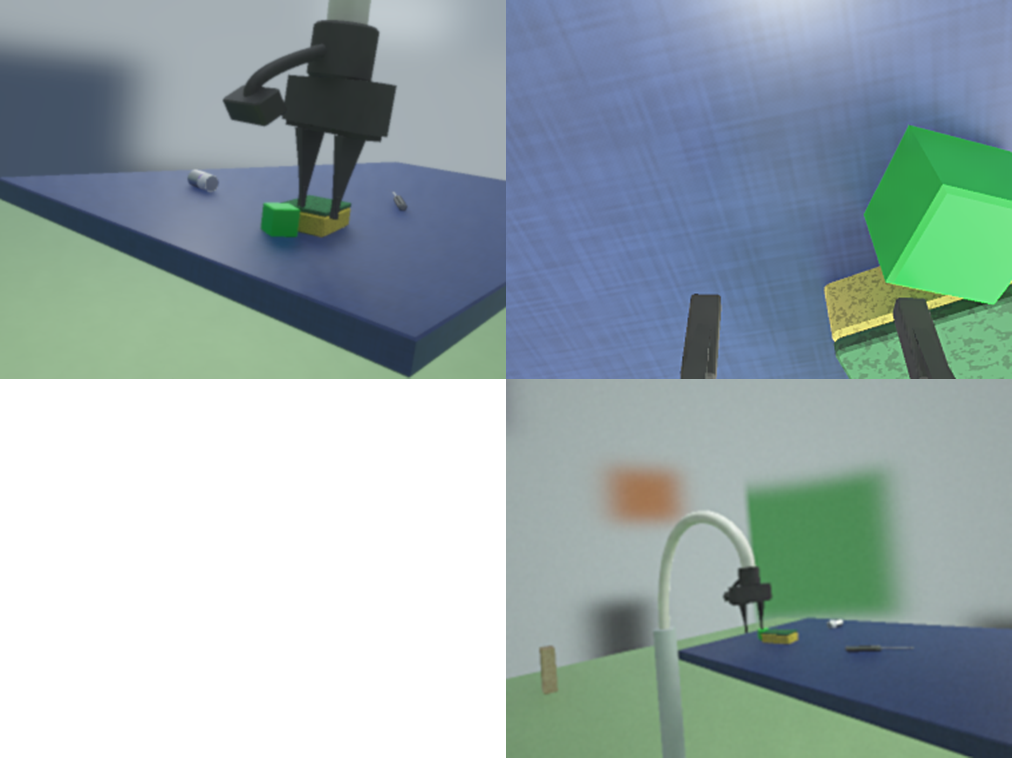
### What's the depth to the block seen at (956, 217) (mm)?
Approx. 124 mm.

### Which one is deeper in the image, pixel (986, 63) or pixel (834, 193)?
Pixel (834, 193).

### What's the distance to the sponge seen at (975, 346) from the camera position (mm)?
Approx. 154 mm.

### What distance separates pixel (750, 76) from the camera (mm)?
Approx. 137 mm.

